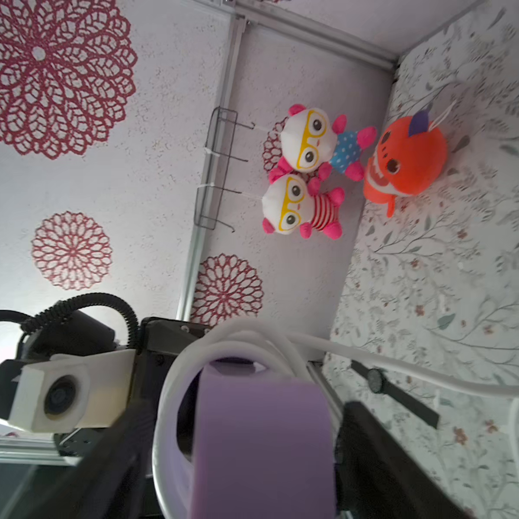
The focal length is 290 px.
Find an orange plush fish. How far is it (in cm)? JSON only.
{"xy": [412, 150], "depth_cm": 43.4}
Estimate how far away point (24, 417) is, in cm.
14.9
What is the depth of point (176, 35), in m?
0.616
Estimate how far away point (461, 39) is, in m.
0.479
